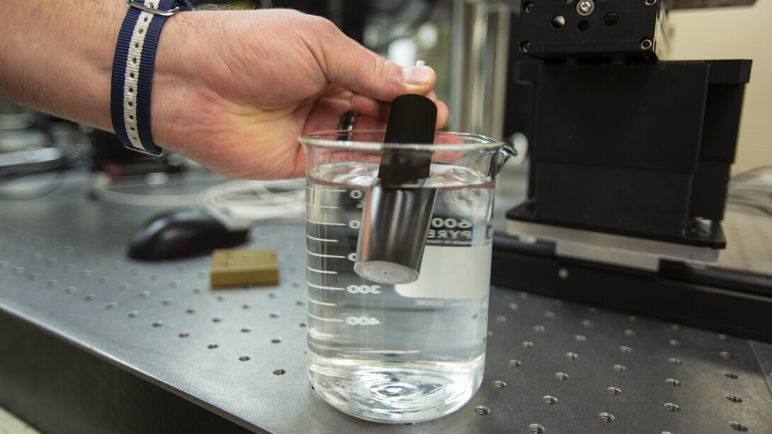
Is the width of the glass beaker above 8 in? no
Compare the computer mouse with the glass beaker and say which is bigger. the glass beaker
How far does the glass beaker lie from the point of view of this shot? 11.3 in
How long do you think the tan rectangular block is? 1.9 in
